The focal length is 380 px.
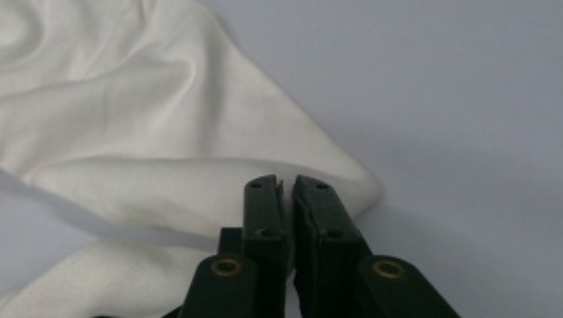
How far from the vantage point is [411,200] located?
0.143 meters

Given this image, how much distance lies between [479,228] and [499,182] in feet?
0.067

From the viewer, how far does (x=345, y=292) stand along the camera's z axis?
74 millimetres

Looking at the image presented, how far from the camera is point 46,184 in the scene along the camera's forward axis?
0.149 metres

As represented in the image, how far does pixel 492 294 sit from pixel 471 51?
0.106 meters

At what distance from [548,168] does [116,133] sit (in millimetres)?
171

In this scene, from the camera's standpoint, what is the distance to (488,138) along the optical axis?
0.512 feet

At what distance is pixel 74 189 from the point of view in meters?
0.141

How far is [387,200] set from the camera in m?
0.143

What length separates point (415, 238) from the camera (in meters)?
0.136

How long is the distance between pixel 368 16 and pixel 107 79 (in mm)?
126

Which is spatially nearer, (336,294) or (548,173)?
(336,294)

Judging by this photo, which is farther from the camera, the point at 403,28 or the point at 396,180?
the point at 403,28

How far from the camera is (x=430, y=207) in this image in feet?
0.465

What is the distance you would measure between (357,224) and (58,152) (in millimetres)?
126

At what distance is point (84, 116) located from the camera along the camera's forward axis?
15.6 centimetres

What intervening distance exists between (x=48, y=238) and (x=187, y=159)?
6.4 centimetres

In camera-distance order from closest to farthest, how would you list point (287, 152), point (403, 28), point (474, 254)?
point (474, 254)
point (287, 152)
point (403, 28)

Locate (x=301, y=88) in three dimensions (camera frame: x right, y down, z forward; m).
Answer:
(0.008, -0.031, 0.169)

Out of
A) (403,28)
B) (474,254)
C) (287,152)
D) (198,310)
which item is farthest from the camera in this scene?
(403,28)

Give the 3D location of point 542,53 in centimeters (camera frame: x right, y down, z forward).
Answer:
(11.3, -4.6, 17.7)

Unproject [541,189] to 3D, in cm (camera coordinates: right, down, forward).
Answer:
(9.3, 1.1, 14.5)
